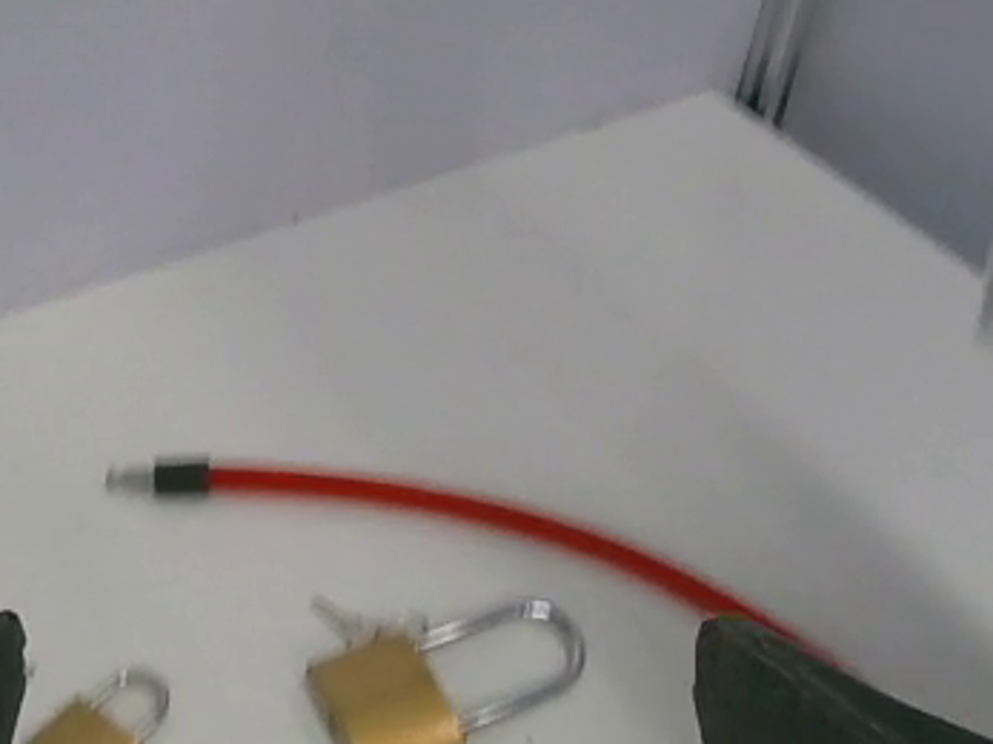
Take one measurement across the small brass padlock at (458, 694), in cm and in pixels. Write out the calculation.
True span ≈ 10.0 cm
Edges: (316, 697), (559, 693)
Span in pixels = √((559 - 316)² + (697 - 693)²) = 243 px
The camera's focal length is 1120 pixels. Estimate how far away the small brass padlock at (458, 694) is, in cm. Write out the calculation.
Distance from the camera = focal length × true span / span in pixels = 1120 × 10.0 / 243 = 46.1 cm
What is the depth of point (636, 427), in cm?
56.1
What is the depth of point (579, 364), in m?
0.592
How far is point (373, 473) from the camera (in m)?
0.540
